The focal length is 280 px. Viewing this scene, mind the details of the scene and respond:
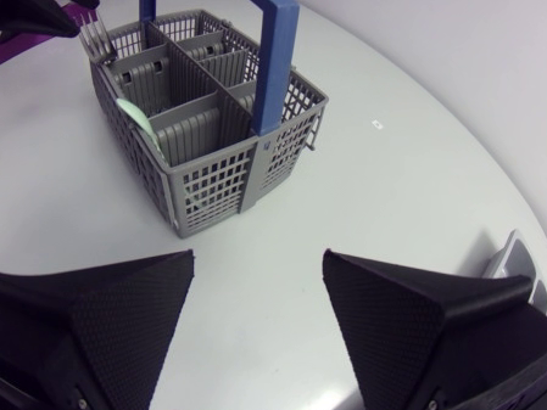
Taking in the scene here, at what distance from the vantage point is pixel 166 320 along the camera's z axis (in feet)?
0.276

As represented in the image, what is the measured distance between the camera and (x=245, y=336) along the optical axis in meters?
0.224

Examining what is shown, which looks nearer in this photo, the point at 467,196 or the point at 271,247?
the point at 271,247

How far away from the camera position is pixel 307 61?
46.7 cm

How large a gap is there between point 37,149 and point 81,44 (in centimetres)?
28.5

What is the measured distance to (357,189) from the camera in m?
0.333

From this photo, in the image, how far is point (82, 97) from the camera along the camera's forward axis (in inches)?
12.40

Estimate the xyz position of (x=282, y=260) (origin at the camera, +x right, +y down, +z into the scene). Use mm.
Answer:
(9, 55, 268)

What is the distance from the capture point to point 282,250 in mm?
273

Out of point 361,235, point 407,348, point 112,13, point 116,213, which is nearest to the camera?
point 407,348

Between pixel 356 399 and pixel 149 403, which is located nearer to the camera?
pixel 149 403

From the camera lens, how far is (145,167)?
0.207 meters

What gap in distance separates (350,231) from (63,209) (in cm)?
31.7

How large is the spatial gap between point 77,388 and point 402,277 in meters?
0.080

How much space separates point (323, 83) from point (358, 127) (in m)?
0.108

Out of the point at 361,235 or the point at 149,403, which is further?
the point at 361,235

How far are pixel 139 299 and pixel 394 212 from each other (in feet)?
1.063

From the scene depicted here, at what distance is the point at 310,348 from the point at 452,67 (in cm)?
61.5

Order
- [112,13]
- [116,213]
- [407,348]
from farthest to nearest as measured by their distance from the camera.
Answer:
[112,13] → [116,213] → [407,348]

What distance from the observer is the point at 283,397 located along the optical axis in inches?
7.93

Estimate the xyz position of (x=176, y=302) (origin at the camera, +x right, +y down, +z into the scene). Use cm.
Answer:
(-3.5, 3.6, 9.3)

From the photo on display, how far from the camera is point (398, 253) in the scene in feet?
0.984

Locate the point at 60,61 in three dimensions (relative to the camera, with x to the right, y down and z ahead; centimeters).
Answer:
(-39.5, -26.0, 34.8)
